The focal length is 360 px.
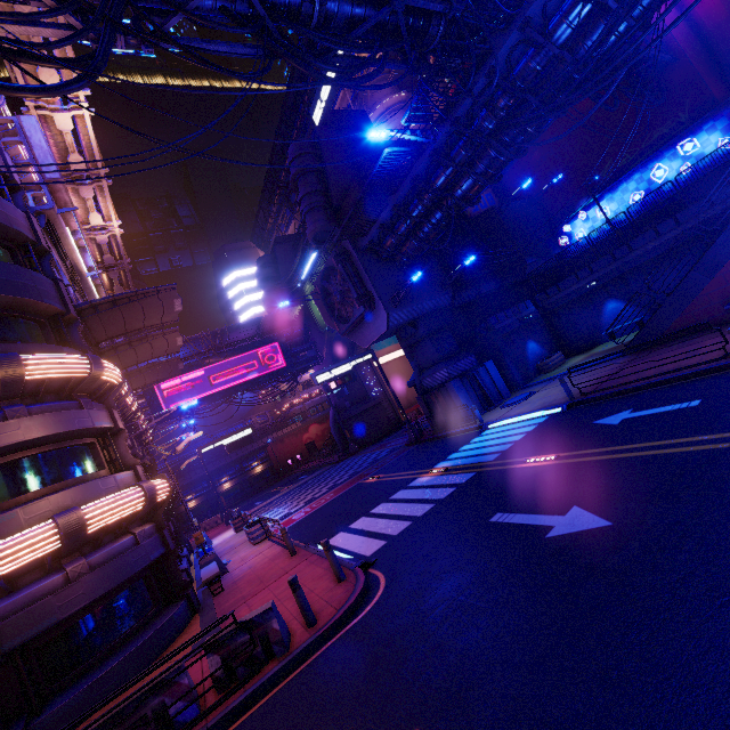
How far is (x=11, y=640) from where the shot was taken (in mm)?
8516

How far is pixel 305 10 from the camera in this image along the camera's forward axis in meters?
10.1

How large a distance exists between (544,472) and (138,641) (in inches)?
480

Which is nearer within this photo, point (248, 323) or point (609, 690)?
point (609, 690)

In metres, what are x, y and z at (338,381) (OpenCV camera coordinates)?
(-1.82, 1.12, 24.81)

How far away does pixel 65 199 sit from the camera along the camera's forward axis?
53.9ft

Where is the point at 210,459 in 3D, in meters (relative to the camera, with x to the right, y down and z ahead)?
(-22.97, 13.99, 54.25)

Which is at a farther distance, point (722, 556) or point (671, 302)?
point (671, 302)

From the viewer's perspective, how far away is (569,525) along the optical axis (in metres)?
7.05

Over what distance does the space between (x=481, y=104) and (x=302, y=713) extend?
62.0 feet

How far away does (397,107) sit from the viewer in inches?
1854

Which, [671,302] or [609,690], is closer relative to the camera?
[609,690]

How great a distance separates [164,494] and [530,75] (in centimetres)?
1956

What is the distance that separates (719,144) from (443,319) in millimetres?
19467

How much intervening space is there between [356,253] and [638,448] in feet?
56.3

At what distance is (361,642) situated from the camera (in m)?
6.72

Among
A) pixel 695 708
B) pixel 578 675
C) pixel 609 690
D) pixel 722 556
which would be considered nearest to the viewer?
pixel 695 708

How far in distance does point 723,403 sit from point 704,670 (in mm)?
7701

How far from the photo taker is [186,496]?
169 feet

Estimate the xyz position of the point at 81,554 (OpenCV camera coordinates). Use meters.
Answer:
(-7.91, 5.30, 10.19)

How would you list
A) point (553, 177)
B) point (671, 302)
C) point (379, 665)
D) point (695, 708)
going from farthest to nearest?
1. point (553, 177)
2. point (671, 302)
3. point (379, 665)
4. point (695, 708)

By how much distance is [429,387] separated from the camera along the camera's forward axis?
24828 millimetres

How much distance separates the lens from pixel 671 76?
23328 millimetres
